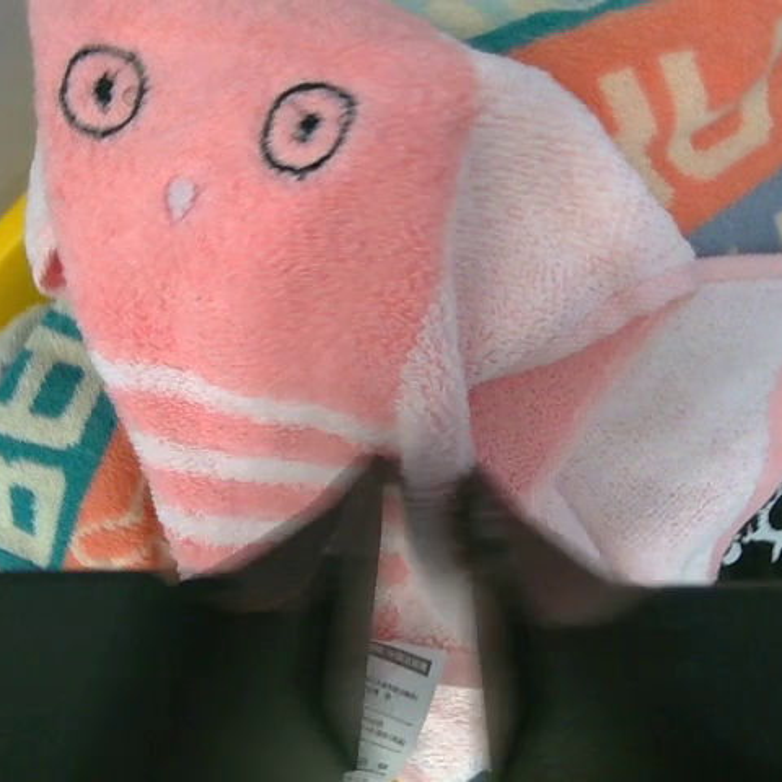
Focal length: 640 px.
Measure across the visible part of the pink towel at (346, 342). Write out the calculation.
True size ≈ 22.2 cm
Edges: (39, 145), (710, 577)
Size in the image = √((710 − 39)² + (577 − 145)²) = 798 px
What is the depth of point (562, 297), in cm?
13.9
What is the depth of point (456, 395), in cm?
13.1
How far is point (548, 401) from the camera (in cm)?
15.7
